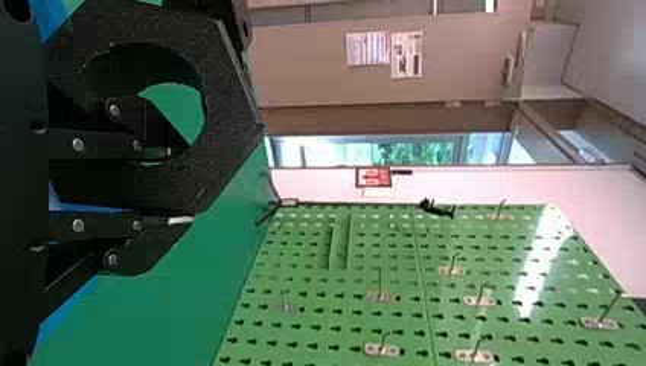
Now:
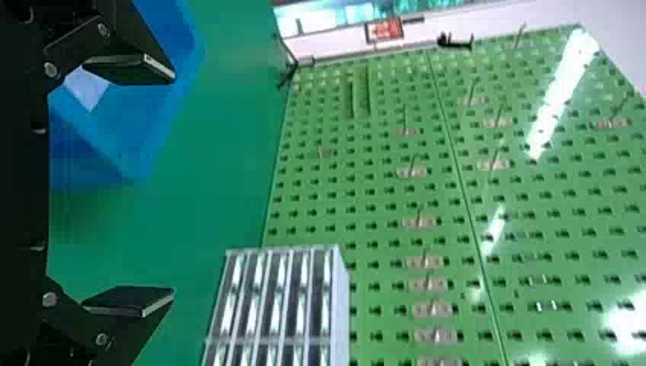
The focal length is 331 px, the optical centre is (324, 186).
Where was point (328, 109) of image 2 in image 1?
[304, 253]
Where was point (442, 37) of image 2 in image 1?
[425, 201]
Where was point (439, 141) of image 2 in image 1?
[415, 314]
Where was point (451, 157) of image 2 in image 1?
[428, 338]
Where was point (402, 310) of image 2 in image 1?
out of view
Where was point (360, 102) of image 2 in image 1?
[337, 252]
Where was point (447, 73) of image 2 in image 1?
[428, 235]
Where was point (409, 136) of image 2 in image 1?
[383, 303]
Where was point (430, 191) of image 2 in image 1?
out of view
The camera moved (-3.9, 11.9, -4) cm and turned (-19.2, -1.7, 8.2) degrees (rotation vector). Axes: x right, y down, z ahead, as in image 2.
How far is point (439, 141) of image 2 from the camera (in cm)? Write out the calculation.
Match in image 1: (415, 314)
Lens distortion: small
With the camera's turn undone = (415, 314) rotated by (19.2, 1.7, -8.2) degrees = (429, 184)
Parallax in y = 184 - 141 = 43 px
Pixels from centre = 184 - 186 = -2 px
Depth = (focal length · move down - pixels from centre · move ahead) / parallax = (331 · 11.9 - (-2) · (-4)) / 43 = (3938.9 - 8) / 43 = 3930.9 / 43 = 91.4 cm
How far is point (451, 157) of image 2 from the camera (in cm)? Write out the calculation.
Match in image 1: (428, 338)
Lens distortion: small
With the camera's turn undone = (428, 338) rotated by (19.2, 1.7, -8.2) degrees = (442, 203)
Parallax in y = 203 - 157 = 46 px
Pixels from centre = 203 - 186 = 17 px
Depth = (focal length · move down - pixels from centre · move ahead) / parallax = (331 · 11.9 - 17 · (-4)) / 46 = (3938.9 - (-68)) / 46 = 4006.9 / 46 = 87.1 cm
